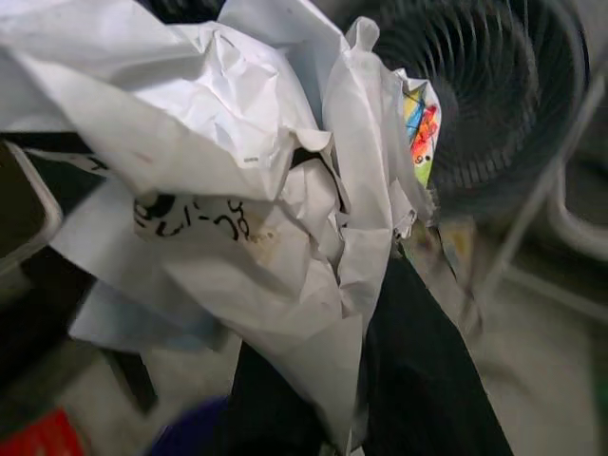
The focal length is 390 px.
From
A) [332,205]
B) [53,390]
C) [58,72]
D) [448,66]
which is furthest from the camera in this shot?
[53,390]

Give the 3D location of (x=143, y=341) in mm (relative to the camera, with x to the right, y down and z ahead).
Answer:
(-29, 21, 71)

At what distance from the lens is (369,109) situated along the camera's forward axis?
2.69 inches

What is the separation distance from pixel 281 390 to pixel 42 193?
42.3 centimetres

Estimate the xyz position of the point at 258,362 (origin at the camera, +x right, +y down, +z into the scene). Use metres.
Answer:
(-0.007, 0.022, 0.063)

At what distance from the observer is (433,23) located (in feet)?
1.14

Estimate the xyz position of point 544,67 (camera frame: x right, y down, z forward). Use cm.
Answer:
(21.2, -13.8, 33.7)

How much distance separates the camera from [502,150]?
0.38 metres

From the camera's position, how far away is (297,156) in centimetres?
6.3

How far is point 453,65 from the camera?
0.36m

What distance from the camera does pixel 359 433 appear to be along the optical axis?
6.2 cm

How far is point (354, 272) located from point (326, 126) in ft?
0.09

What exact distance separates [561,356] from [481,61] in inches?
33.86

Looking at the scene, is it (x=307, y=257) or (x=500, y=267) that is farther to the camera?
(x=500, y=267)

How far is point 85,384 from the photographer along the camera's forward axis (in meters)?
0.84

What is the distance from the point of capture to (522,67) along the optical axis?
0.34 m

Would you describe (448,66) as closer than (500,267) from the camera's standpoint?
Yes

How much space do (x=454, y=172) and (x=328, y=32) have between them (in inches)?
14.63

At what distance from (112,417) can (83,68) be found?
0.93 m

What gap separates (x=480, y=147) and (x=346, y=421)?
385mm

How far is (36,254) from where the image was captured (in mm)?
436

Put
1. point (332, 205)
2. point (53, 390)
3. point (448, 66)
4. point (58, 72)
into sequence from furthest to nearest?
1. point (53, 390)
2. point (448, 66)
3. point (332, 205)
4. point (58, 72)

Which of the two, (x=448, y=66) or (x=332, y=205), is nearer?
(x=332, y=205)
